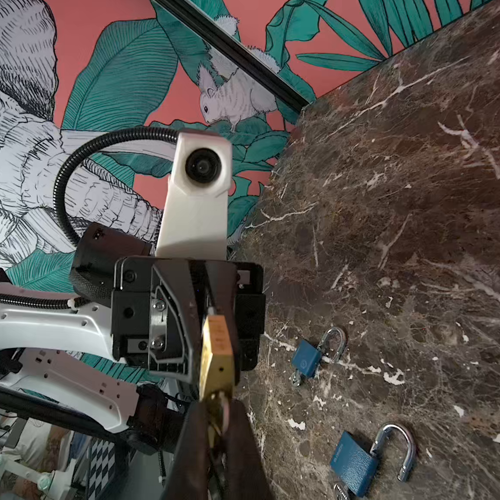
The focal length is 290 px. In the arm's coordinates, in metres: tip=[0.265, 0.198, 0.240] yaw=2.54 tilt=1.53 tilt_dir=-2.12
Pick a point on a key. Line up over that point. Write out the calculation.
Key: pixel (217, 410)
Going straight down, the gripper lands: below the picture
Error right in the picture ≈ 0.010 m
Error up in the picture ≈ -0.004 m
Picture right, in the arm's axes = (cos(yaw), sin(yaw)) = (cos(2.54), sin(2.54)) = (-0.824, 0.566)
Picture up, in the arm's axes = (-sin(yaw), cos(yaw)) = (-0.566, -0.824)
Move = error right * picture right + error up * picture up = 0.010 * (-0.824, 0.566) + (-0.004) * (-0.566, -0.824) = (-0.006, 0.009) m
New position = tip + move = (0.265, 0.198) + (-0.006, 0.009) = (0.259, 0.207) m
Distance to move = sqrt((-0.006)^2 + 0.009^2) = 0.011 m
Lined up already (within 0.02 m)? 0.011 < 0.02, so yes
